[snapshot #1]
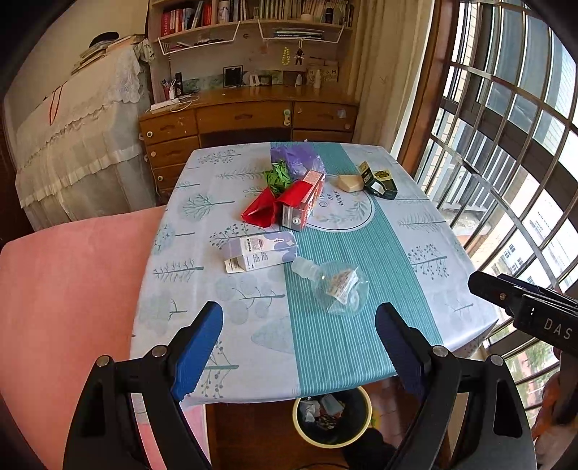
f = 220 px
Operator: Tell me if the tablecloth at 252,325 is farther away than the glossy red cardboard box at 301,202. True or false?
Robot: False
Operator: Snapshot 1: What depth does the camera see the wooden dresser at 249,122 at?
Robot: 95.9 centimetres
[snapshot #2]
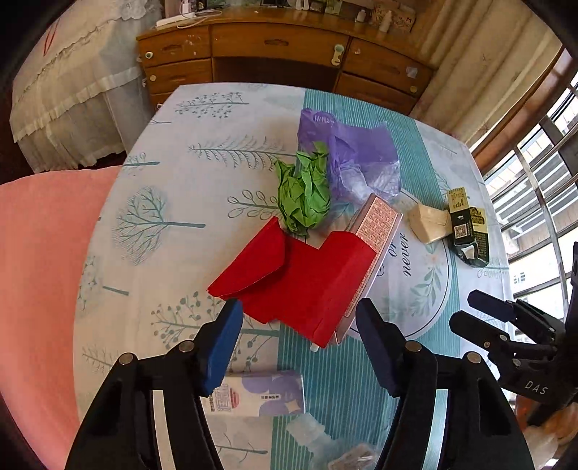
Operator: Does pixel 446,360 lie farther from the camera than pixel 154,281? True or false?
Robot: False
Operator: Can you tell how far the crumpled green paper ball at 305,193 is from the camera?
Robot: 19.4 centimetres
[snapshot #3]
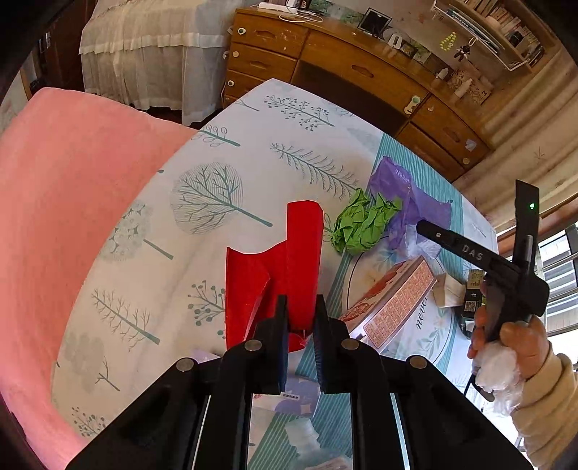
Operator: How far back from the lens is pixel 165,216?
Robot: 20.7 centimetres
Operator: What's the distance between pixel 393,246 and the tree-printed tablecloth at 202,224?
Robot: 20.4 centimetres
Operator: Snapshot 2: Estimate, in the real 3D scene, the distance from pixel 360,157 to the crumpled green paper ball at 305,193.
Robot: 7.1 centimetres
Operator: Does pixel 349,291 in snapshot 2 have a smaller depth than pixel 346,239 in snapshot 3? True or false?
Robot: True
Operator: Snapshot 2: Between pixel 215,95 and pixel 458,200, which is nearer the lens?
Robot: Pixel 458,200
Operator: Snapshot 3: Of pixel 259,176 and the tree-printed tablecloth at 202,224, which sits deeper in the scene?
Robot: Pixel 259,176
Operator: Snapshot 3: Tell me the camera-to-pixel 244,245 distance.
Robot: 22.2 centimetres
